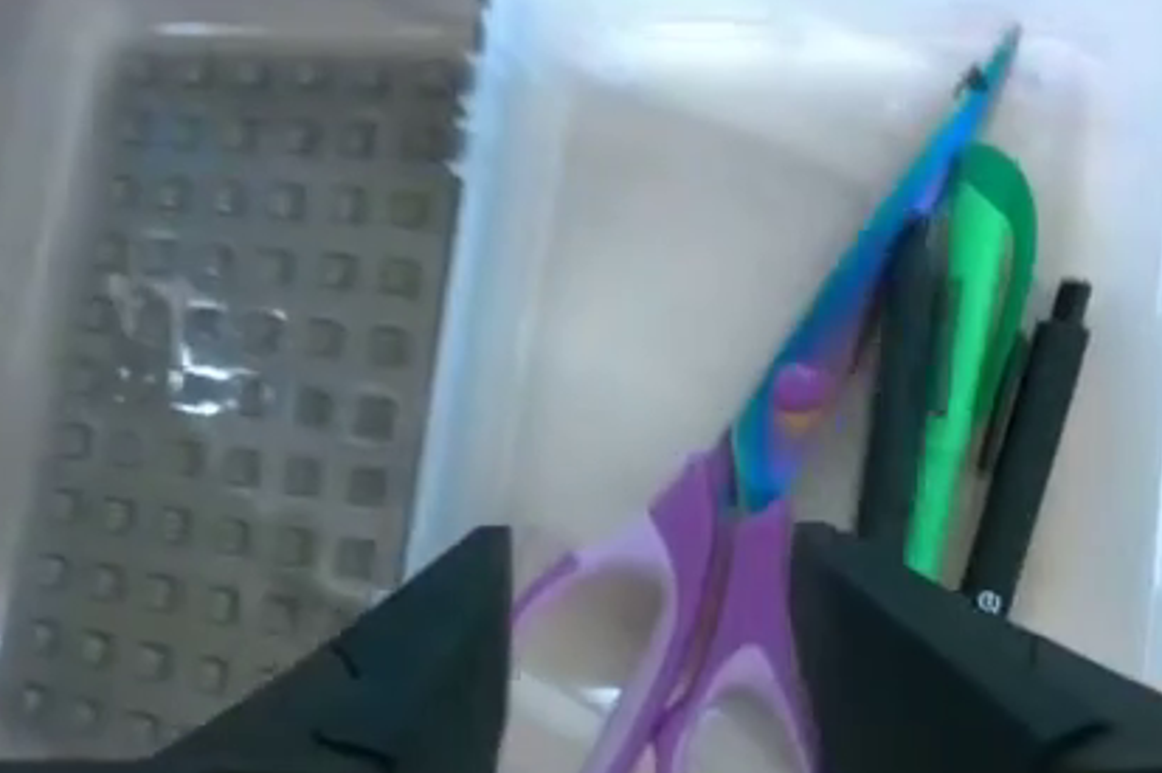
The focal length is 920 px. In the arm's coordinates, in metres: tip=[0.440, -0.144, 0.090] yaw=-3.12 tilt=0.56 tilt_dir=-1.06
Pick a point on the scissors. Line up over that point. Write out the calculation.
Scissors: at (744, 563)
Where the gripper would land: (752, 564)
Gap right in the image ≈ -0.002 m
Gap up in the image ≈ 0.000 m
Image right, in the arm's axes = (cos(yaw), sin(yaw)) = (cos(-3.12), sin(-3.12)) = (-1.000, -0.022)
Image up, in the arm's axes = (-sin(yaw), cos(yaw)) = (0.022, -1.000)
Move = gap right · image right + gap up · image up = -0.002 · (-1.000, -0.022) + 0.000 · (0.022, -1.000) = (0.002, 0.000) m
New position = tip + move = (0.440, -0.144) + (0.002, 0.000) = (0.442, -0.144) m
Length of the move = √(0.002² + 0.000²) = 0.002 m
Lined up already (within 0.02 m)? 0.002 < 0.02, so yes
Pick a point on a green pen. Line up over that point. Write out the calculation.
Green pen: at (980, 338)
Where the gripper would land: (752, 564)
Gap right in the image ≈ 0.046 m
Gap up in the image ≈ 0.045 m
Image right, in the arm's axes = (cos(yaw), sin(yaw)) = (cos(-3.12), sin(-3.12)) = (-1.000, -0.022)
Image up, in the arm's axes = (-sin(yaw), cos(yaw)) = (0.022, -1.000)
Move = gap right · image right + gap up · image up = 0.046 · (-1.000, -0.022) + 0.045 · (0.022, -1.000) = (-0.045, -0.046) m
New position = tip + move = (0.440, -0.144) + (-0.045, -0.046) = (0.395, -0.190) m
Length of the move = √((-0.045)² + (-0.046)²) = 0.064 m
Lined up already (within 0.02 m)? 0.064 ≥ 0.02, so no
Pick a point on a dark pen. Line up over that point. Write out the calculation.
Dark pen: at (1036, 437)
Where the gripper would land: (752, 564)
Gap right in the image ≈ 0.056 m
Gap up in the image ≈ 0.025 m
Image right, in the arm's axes = (cos(yaw), sin(yaw)) = (cos(-3.12), sin(-3.12)) = (-1.000, -0.022)
Image up, in the arm's axes = (-sin(yaw), cos(yaw)) = (0.022, -1.000)
Move = gap right · image right + gap up · image up = 0.056 · (-1.000, -0.022) + 0.025 · (0.022, -1.000) = (-0.055, -0.026) m
New position = tip + move = (0.440, -0.144) + (-0.055, -0.026) = (0.385, -0.170) m
Length of the move = √((-0.055)² + (-0.026)²) = 0.061 m
Lined up already (within 0.02 m)? 0.061 ≥ 0.02, so no
